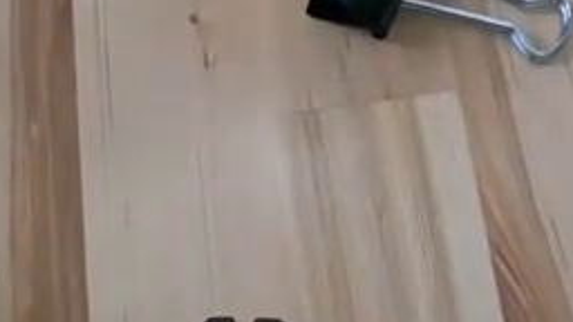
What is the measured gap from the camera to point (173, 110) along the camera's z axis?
0.576ft

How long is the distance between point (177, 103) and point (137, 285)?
0.148 feet

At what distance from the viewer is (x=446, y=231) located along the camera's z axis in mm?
164

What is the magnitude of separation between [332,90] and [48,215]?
0.074m

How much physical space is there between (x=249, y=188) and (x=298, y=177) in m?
0.012

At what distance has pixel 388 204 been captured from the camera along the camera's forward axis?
16.6 centimetres

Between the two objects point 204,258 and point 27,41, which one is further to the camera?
point 27,41

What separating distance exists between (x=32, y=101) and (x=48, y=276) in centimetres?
4.5

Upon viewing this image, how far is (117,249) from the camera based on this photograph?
0.164 metres

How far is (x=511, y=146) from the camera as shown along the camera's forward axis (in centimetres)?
17.0

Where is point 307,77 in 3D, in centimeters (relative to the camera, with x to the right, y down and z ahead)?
(0.4, -2.0, 17.7)

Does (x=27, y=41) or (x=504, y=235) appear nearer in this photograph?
(x=504, y=235)

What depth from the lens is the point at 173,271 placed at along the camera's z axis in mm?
162

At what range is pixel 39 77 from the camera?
18.0 cm

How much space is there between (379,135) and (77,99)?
0.242 ft

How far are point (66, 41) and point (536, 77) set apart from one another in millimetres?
113

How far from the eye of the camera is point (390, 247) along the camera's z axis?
0.163 metres

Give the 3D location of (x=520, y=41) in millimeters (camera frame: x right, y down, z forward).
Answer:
(52, -27, 176)

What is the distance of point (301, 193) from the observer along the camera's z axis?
168 mm

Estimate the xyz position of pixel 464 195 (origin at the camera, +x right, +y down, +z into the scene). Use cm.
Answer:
(3.9, 0.8, 16.6)
